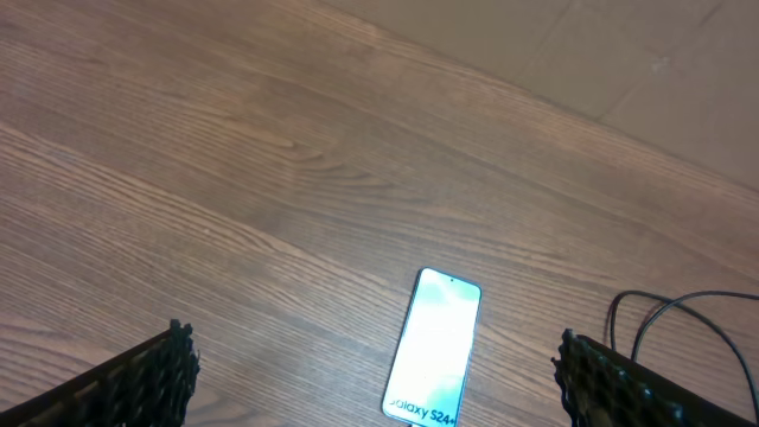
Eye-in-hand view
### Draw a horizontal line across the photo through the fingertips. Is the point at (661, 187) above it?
Yes.

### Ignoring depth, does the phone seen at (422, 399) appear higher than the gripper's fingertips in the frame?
No.

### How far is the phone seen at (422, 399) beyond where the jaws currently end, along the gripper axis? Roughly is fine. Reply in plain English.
Along the tool axis, the phone seen at (422, 399) sits beyond the tool tip by 19 centimeters.

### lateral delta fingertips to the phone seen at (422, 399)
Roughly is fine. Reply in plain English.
To line the gripper up with the phone seen at (422, 399), it needs to move 4 centimeters right.

